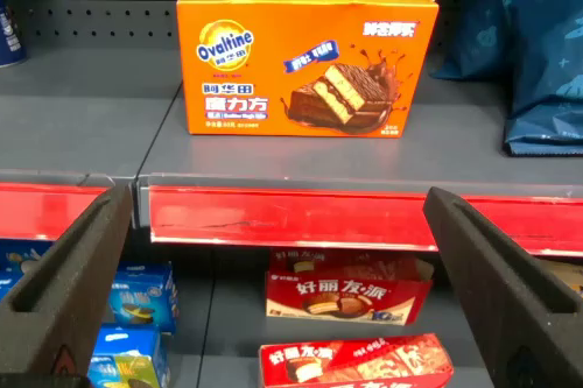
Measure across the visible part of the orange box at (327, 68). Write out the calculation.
True span ≈ 18.3 cm
Endpoints: (182, 68), (421, 68)
Span in pixels = 421 − 182 = 239 px
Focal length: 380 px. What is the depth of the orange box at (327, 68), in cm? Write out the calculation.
Distance from the camera = focal length × true span / span in pixels = 380 × 18.3 / 239 = 29.1 cm
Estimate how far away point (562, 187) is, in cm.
26.6
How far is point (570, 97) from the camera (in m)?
0.286
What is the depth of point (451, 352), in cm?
62.5
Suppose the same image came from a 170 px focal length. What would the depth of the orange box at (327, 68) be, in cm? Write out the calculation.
Distance from the camera = focal length × true span / span in pixels = 170 × 18.3 / 239 = 13.0 cm
